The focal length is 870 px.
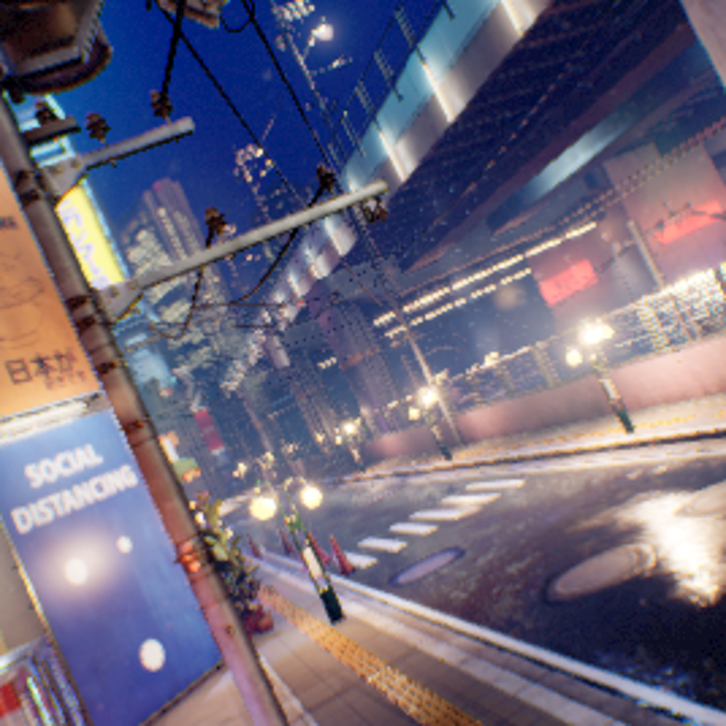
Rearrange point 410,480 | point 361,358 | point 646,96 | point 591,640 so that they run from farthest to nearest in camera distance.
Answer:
point 361,358
point 646,96
point 410,480
point 591,640

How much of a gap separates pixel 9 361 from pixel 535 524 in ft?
28.3

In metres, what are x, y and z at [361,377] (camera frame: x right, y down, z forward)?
(-0.11, 0.71, 43.61)

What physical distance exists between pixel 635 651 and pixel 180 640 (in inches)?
297

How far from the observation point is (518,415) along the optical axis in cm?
2512

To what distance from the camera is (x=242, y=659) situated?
5.58 m

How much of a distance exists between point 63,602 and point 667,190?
44155mm

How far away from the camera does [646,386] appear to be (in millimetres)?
18855

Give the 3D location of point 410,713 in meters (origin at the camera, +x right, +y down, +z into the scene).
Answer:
(0.43, 3.25, 8.15)

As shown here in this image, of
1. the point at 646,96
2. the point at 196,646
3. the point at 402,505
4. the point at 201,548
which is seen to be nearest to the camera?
the point at 201,548

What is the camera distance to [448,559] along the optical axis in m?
14.8

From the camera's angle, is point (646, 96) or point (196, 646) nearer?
point (196, 646)

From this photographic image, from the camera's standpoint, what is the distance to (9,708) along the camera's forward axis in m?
6.15

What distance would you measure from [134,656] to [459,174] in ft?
81.8

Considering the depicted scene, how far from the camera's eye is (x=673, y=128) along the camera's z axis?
46638 millimetres

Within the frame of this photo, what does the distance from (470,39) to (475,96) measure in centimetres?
170

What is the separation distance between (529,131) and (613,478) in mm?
16507

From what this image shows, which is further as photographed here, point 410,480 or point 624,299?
point 624,299

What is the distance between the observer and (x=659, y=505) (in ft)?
39.5

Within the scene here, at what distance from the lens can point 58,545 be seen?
471 inches

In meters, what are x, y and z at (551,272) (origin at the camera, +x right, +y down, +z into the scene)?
(12.22, -5.97, 56.76)

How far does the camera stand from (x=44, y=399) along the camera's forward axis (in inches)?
503

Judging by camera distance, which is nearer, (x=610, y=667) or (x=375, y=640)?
(x=610, y=667)
